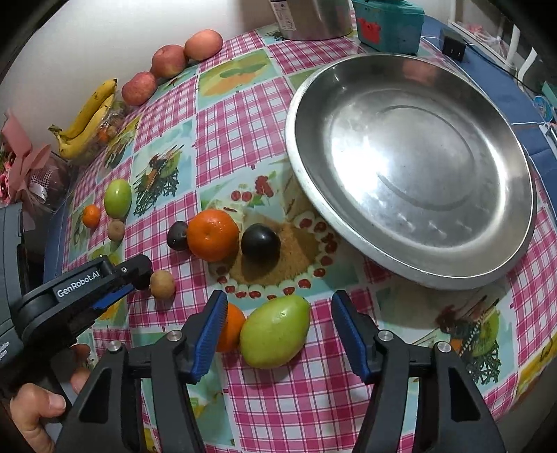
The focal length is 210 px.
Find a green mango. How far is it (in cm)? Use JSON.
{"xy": [273, 334], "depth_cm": 11.5}
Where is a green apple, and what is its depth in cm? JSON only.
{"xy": [118, 191], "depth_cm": 20.2}
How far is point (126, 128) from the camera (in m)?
0.296
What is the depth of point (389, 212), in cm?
14.1
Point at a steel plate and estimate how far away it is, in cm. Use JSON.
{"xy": [407, 159], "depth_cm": 14.5}
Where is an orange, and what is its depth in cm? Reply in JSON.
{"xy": [213, 233], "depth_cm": 14.4}
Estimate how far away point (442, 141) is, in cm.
13.8
